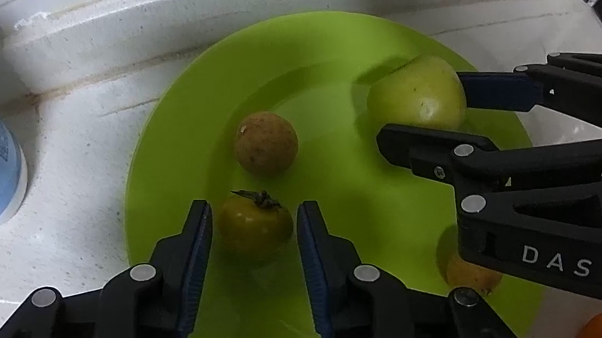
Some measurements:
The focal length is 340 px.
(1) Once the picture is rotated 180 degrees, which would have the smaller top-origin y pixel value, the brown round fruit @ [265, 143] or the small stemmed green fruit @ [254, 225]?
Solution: The small stemmed green fruit.
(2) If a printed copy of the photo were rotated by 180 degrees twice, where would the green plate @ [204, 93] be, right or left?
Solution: Left.
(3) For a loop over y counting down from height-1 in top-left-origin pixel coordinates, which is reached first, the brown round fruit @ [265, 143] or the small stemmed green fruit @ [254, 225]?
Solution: The small stemmed green fruit.
